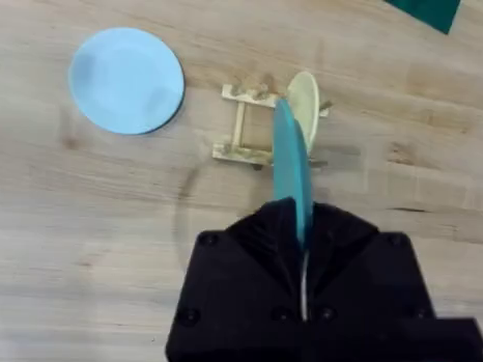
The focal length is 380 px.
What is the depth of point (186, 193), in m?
0.432
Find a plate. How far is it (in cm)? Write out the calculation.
Location: (126, 84)
Edge pixels: (86, 41), (166, 121)
Size in the image = sqrt((166 - 86)**2 + (121 - 41)**2) = 113 px
True size ~ 11.6 cm
Distance from the camera = focal length * true size / size in the image = 380 * 11.6 / 113 = 39.0 cm
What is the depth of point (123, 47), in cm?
40.8
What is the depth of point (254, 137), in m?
0.447
